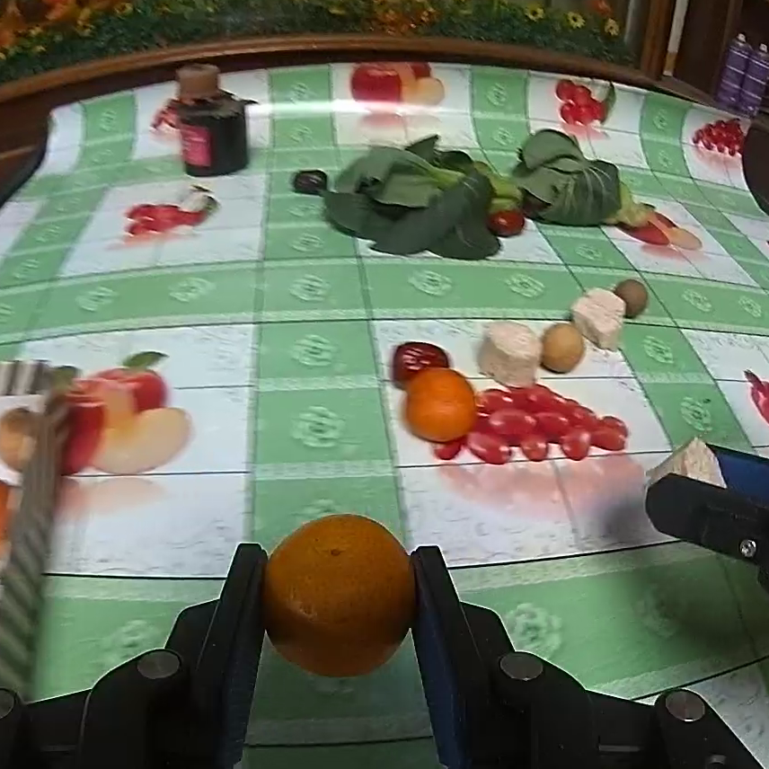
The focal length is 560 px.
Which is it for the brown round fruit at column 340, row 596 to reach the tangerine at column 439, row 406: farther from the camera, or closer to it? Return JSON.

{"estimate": "farther"}

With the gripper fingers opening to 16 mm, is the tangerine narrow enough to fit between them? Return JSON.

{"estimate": false}

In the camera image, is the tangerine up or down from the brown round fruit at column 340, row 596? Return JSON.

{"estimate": "up"}

